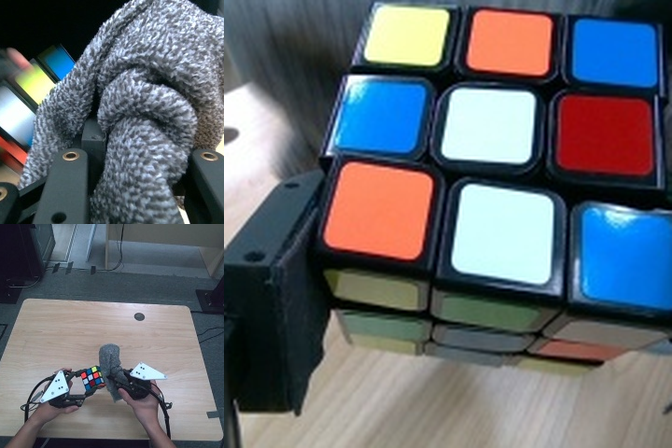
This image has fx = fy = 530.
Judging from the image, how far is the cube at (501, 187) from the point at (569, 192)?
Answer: roughly 13 millimetres
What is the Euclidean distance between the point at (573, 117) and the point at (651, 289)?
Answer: roughly 33 millimetres
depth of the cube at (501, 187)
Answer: roughly 90 millimetres
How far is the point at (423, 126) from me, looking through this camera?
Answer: roughly 97 millimetres
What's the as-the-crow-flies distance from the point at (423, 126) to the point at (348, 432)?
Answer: roughly 159 millimetres
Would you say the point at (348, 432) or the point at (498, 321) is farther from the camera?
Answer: the point at (348, 432)
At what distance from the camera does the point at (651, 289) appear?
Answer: roughly 86 millimetres
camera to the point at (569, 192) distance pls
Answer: roughly 94 millimetres
